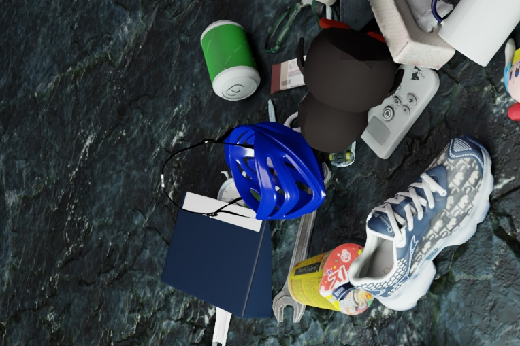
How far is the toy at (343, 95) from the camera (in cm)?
90.6
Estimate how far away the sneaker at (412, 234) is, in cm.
81.7
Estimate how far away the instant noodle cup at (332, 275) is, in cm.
92.7
